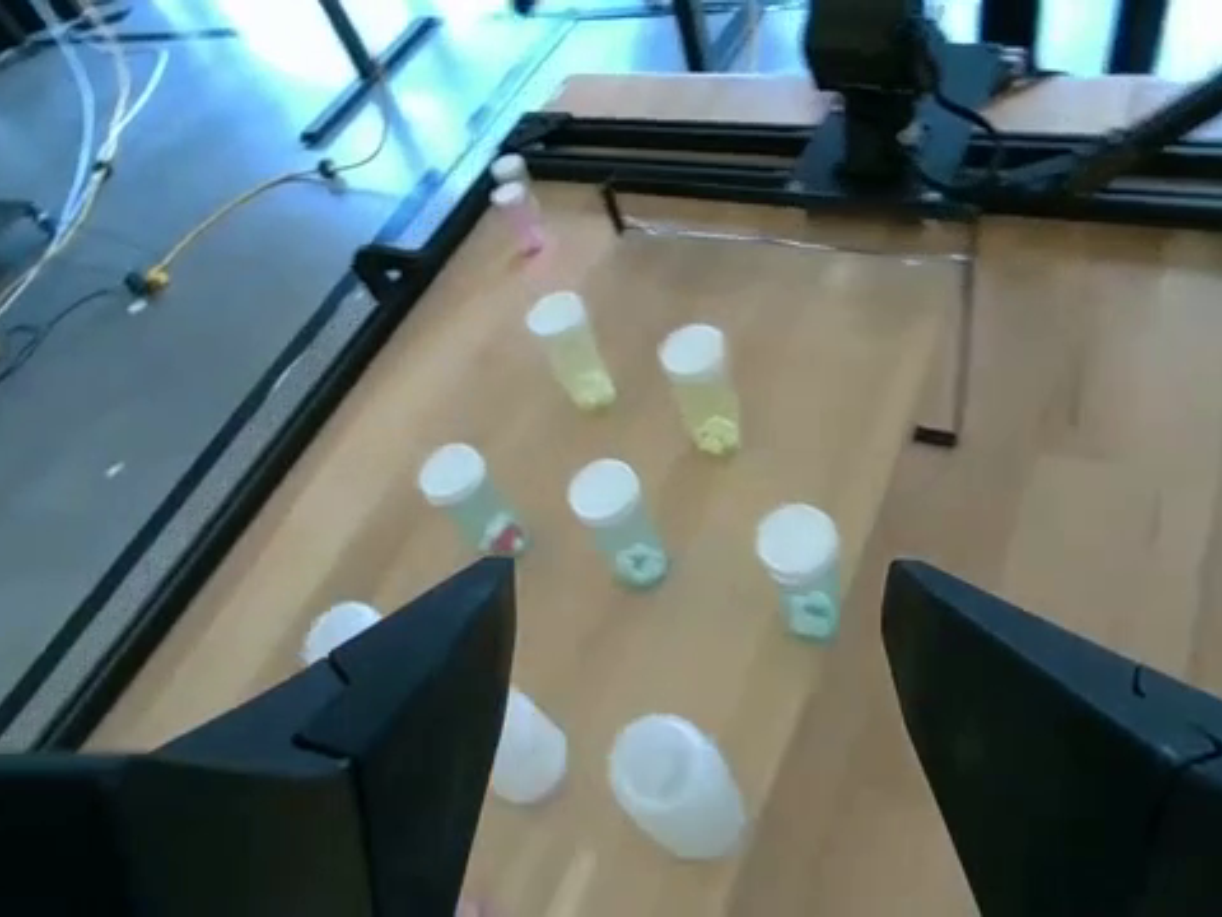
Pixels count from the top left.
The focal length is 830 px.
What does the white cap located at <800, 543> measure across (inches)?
1.0 inches
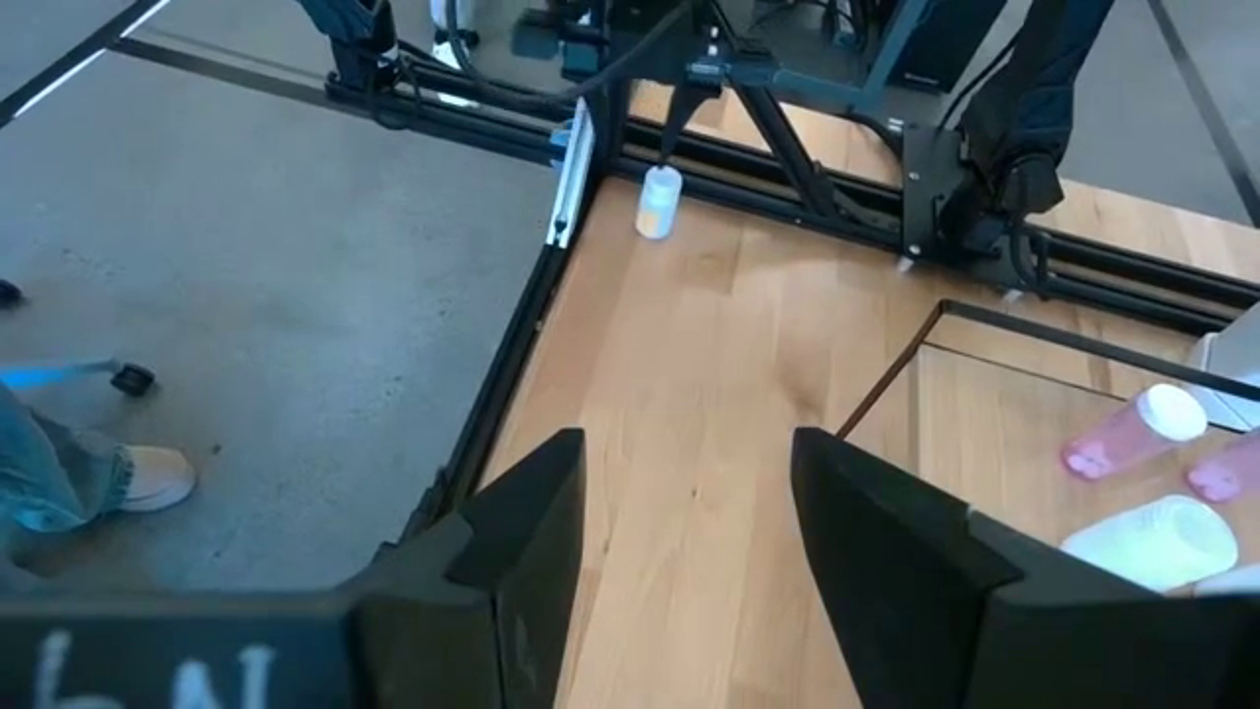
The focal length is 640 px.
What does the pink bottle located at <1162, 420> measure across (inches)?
1.0 inches
